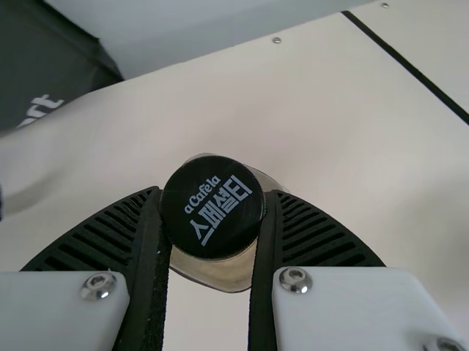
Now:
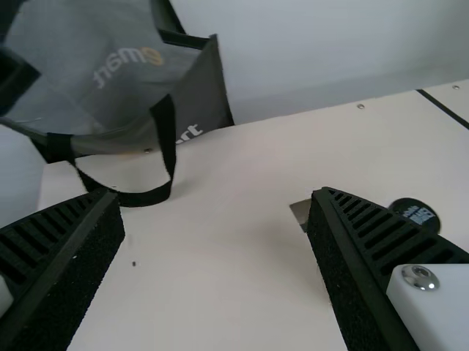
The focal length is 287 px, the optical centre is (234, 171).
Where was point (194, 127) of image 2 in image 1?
[45, 99]
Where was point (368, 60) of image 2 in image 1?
out of view
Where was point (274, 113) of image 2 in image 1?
[181, 54]
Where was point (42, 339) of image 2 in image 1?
on the gripper
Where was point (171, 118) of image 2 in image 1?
out of view
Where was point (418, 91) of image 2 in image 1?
[344, 13]
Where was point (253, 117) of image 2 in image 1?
[155, 61]
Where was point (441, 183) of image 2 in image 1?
[366, 134]
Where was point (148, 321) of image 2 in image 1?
out of view
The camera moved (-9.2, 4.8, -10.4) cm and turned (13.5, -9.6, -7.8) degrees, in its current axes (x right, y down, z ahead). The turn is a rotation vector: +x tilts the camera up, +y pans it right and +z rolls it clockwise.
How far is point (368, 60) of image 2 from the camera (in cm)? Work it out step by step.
Match in image 1: out of view, so can't triangulate
Depth by eye ≈ 76.9 cm
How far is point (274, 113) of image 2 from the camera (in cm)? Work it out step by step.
Match in image 1: (181, 54)
Lens distortion: small
Corrected for the turn = (181, 54) rotated by (-13.5, 9.6, 7.8) degrees = (242, 126)
Shift in x = 242 - 274 = -32 px
Pixels from centre = 242 - 234 = 8 px
Depth = (focal length · move right - pixels from centre · move ahead) / shift = (287 · (-9.2) - 8 · (-10.4)) / (-32) = (-2640.4 - (-83.2)) / (-32) = -2557.2 / (-32) = 79.9 cm
